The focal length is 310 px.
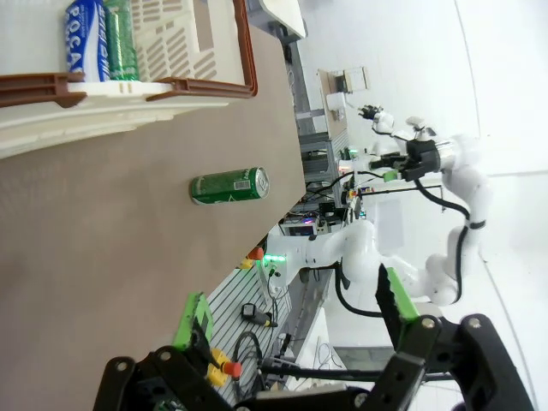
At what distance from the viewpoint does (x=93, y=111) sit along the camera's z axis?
7.08 inches

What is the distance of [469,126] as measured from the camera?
3.504m

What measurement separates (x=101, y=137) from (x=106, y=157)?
29 mm

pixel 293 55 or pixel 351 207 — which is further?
pixel 293 55

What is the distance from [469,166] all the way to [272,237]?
0.692 meters

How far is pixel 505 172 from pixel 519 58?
1634mm

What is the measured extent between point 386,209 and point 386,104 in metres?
1.777

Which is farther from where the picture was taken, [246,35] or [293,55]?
[293,55]

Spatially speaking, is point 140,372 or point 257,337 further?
point 257,337

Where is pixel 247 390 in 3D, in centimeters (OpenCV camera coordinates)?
(-9.4, 60.0, 91.9)

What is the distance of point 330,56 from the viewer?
400.0cm

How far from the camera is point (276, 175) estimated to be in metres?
0.925

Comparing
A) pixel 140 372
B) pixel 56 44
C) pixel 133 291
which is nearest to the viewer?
pixel 140 372

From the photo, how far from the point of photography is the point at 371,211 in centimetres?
321.3

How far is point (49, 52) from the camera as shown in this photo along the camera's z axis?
0.263m

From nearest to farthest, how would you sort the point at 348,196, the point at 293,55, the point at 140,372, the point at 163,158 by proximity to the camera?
the point at 140,372, the point at 163,158, the point at 348,196, the point at 293,55

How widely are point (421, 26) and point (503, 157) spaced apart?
2104mm

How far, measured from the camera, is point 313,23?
392.5 cm

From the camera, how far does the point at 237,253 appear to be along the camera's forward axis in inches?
26.96

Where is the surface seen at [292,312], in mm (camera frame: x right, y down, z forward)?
(201, 1182, 3457)

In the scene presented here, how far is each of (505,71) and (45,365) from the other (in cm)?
481.1

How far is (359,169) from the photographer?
8.473 feet

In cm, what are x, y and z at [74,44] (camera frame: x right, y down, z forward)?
(-23.2, -19.3, 26.8)
